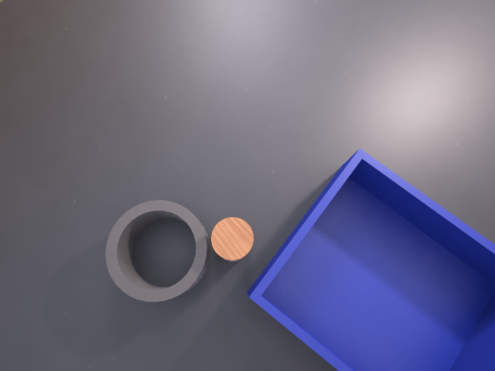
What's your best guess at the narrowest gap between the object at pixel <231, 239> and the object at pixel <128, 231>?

0.006 meters.

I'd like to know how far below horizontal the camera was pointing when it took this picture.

76 degrees.

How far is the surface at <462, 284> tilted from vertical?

90 degrees.

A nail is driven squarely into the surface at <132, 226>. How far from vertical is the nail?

90 degrees.

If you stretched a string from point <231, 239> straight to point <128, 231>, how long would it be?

0.110 meters.

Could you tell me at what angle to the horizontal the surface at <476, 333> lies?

89 degrees.

